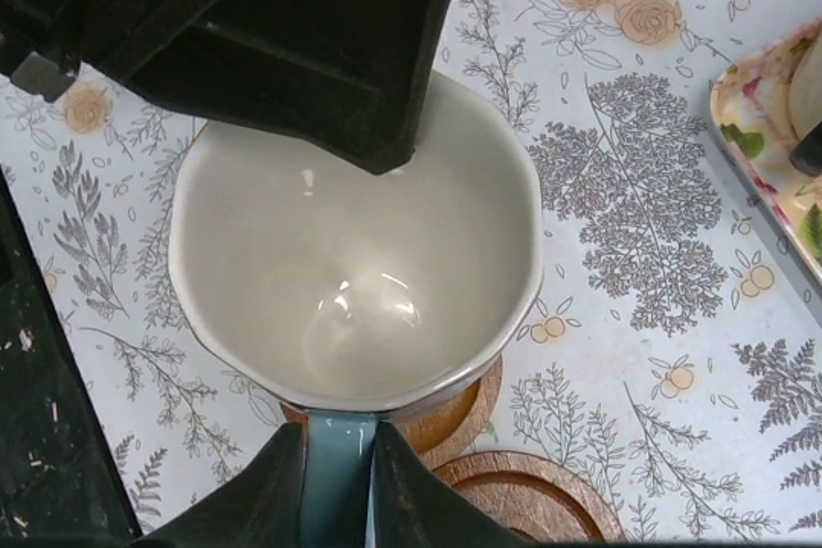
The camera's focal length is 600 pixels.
The floral tray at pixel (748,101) lies at roughly 11.1in from the camera.
Horizontally, the floral tray is offset from the gripper to the right.
The horizontal offset in the image from the tool tip to the coaster at pixel (439,437) is 1.8in right.
The fingertips would draw level with the coaster at pixel (439,437) after a forward move of 2.8in.
The light blue cup at pixel (362,292) is located 1.9in from the end effector's fingertips.
